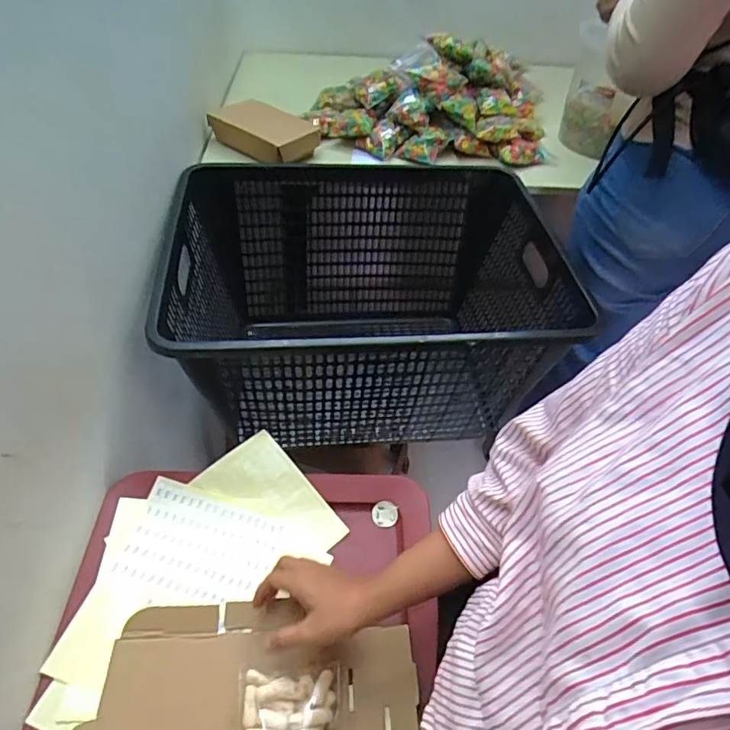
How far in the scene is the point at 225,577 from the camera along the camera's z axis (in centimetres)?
54.7

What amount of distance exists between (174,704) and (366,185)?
0.778 meters

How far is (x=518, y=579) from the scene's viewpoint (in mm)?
280

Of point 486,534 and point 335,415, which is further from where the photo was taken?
point 335,415

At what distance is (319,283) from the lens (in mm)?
1029

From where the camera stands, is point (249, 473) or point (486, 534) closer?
point (486, 534)

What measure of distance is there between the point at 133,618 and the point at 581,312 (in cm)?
66.4

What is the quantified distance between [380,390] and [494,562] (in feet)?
1.073

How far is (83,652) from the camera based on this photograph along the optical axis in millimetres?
485

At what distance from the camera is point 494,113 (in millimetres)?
974

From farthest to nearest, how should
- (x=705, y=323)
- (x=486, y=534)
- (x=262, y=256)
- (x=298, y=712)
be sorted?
(x=262, y=256) > (x=298, y=712) > (x=486, y=534) > (x=705, y=323)

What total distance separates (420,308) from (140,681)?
2.587ft

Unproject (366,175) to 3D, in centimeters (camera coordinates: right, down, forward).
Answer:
(0.2, -33.0, 89.5)

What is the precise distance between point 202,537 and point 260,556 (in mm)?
70

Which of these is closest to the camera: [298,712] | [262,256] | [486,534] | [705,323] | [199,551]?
[705,323]

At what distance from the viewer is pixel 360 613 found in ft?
1.395

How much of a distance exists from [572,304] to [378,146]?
0.473 meters

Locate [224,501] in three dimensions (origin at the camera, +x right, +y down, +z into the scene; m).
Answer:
(-0.162, 0.158, 0.595)

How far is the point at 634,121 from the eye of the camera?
746 millimetres

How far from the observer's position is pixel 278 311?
103.9 centimetres

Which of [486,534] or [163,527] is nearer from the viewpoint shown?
[486,534]

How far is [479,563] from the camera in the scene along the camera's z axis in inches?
16.00

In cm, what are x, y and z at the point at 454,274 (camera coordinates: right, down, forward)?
(17.9, -18.1, 102.6)
